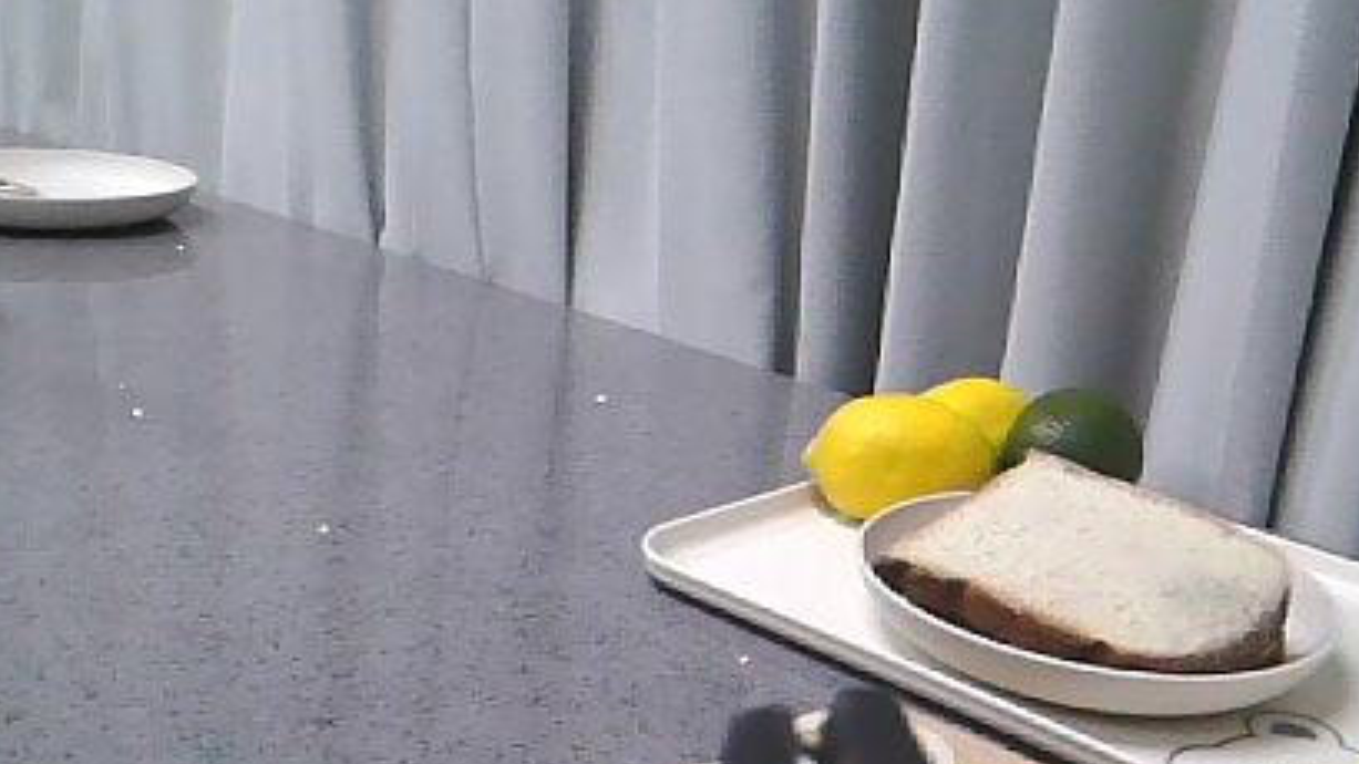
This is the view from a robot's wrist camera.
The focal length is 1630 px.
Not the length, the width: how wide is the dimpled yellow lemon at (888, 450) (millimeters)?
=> 49 millimeters.
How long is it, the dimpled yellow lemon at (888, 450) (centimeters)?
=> 8 centimeters.
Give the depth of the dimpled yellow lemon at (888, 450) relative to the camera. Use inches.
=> 30 inches.
